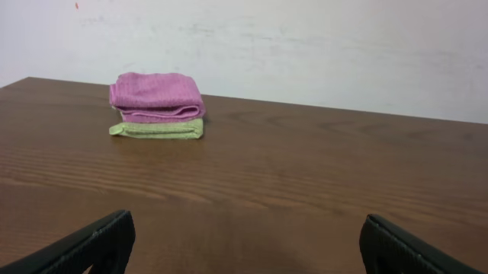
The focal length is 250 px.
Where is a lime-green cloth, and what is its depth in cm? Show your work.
Position in the image: (187, 129)
Edge pixels: (110, 133), (202, 128)
Span in the image = sqrt((202 - 110)**2 + (133 - 128)**2) = 92 px
True span ~ 15.6 cm
Depth = focal length * true span / span in the image = 250 * 15.6 / 92 = 42.4 cm
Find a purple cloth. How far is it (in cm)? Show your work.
Position in the image: (155, 98)
Edge pixels: (110, 97), (200, 97)
Span in the image = 200 - 110 = 90 px
True span ~ 15.1 cm
Depth = focal length * true span / span in the image = 250 * 15.1 / 90 = 41.9 cm
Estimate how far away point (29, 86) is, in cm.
56.8
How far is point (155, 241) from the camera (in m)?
0.270
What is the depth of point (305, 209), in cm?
33.1
